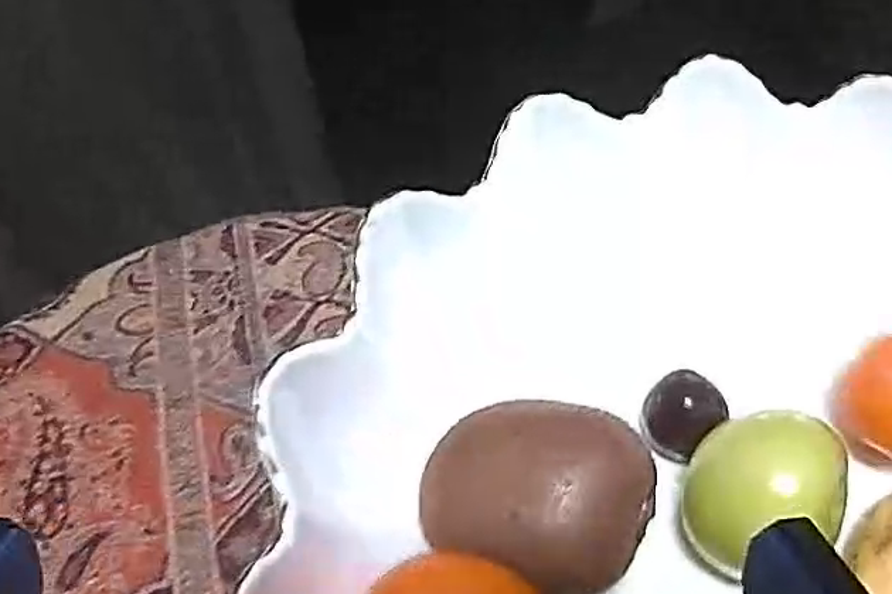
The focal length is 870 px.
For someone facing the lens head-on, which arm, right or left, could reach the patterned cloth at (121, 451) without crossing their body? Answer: right
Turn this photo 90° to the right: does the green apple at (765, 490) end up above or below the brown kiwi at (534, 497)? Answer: below
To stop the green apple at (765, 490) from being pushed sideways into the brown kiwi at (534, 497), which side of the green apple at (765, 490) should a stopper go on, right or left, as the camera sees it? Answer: left
